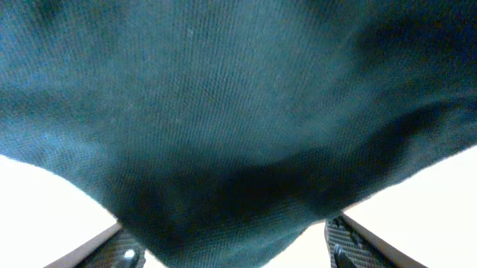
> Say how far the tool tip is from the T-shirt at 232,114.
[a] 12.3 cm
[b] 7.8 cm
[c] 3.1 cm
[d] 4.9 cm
d
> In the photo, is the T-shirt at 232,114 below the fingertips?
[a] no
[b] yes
a
